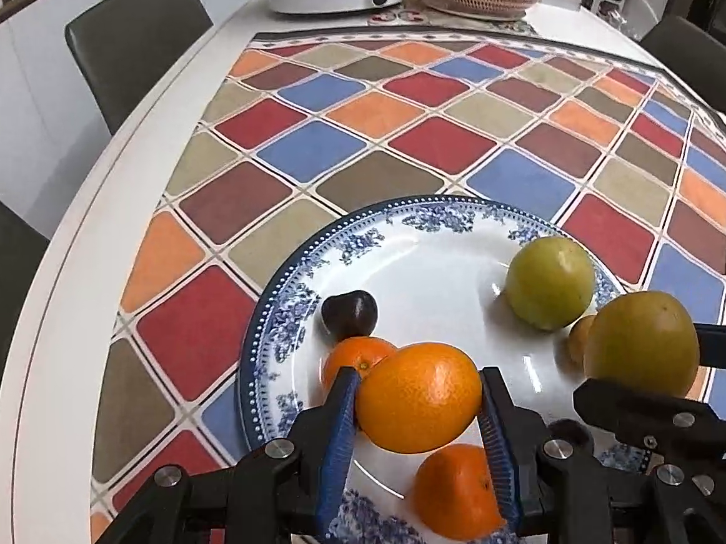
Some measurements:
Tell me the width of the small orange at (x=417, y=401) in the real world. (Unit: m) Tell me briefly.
Close to 0.037 m.
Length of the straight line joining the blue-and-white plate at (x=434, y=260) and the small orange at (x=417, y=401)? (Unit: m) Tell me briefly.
Around 0.136 m, point to point.
